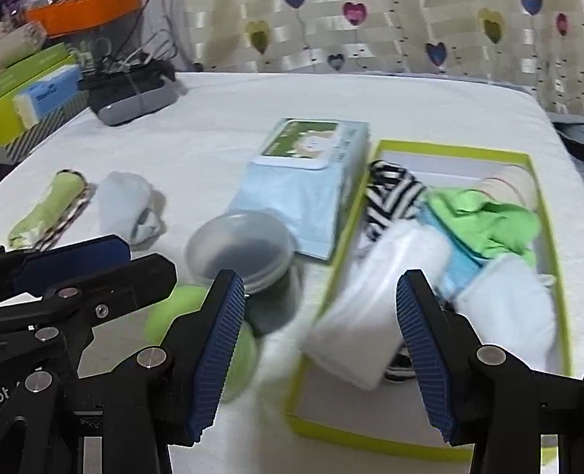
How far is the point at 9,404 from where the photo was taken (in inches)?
2.44

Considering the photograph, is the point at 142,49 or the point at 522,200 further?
the point at 142,49

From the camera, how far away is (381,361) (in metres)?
0.202

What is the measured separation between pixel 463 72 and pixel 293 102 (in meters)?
0.388

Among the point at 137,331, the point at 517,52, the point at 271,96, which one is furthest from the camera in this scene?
the point at 517,52

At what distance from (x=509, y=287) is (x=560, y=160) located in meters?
0.264

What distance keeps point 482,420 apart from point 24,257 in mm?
180

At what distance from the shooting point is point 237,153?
450 mm

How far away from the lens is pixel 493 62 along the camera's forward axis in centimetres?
67.6

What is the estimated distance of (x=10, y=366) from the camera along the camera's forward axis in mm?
77

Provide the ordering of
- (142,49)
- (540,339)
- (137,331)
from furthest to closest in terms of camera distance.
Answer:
(142,49)
(137,331)
(540,339)

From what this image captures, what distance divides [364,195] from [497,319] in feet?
0.521

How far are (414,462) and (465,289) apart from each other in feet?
0.346

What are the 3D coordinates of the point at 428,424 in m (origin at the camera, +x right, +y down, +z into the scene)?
(0.075, 0.111, 0.202)

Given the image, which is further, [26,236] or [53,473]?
[26,236]

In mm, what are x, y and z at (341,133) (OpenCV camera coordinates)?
(43, -90, 336)

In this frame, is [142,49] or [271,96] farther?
[142,49]

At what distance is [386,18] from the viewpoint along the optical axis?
692 mm

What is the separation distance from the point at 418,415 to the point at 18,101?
2.480 feet

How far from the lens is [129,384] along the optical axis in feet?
0.240

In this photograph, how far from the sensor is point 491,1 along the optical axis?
0.590 m

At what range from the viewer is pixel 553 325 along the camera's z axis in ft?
0.632

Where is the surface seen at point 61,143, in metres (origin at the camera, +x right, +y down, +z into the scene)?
(-0.372, -0.135, 0.547)
